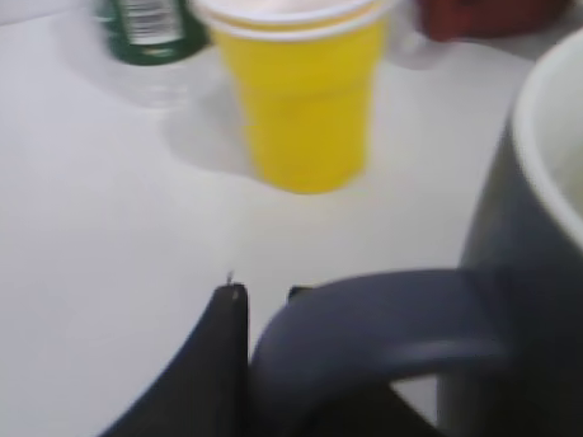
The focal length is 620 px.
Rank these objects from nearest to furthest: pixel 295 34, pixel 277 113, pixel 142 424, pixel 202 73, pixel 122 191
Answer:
1. pixel 142 424
2. pixel 295 34
3. pixel 277 113
4. pixel 122 191
5. pixel 202 73

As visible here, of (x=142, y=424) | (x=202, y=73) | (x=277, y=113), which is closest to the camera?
(x=142, y=424)

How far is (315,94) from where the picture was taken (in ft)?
0.68

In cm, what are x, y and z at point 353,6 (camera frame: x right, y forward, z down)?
(1.9, 18.5, -6.3)

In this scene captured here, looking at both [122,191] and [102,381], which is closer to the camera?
[102,381]

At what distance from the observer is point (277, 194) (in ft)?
0.81

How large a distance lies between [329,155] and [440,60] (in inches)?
4.30

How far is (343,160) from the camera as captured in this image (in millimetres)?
241

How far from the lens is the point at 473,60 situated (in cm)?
30.8

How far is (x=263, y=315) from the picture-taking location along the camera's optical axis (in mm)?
207

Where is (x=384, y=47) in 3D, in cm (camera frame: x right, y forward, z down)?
(4.8, 32.1, -8.8)

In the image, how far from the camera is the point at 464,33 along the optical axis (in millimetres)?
316

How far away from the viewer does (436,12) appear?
281 mm

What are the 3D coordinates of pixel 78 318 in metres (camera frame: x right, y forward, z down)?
(-0.072, 0.210, 0.033)

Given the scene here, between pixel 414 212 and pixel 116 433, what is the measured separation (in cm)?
17.9

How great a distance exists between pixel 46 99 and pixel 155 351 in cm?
16.6

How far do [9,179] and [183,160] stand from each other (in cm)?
7.5

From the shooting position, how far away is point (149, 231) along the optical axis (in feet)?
0.77

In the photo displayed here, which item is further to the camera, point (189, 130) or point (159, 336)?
point (189, 130)

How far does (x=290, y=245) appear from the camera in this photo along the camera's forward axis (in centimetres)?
22.8

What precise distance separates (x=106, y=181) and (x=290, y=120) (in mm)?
89

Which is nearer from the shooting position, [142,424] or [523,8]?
[142,424]
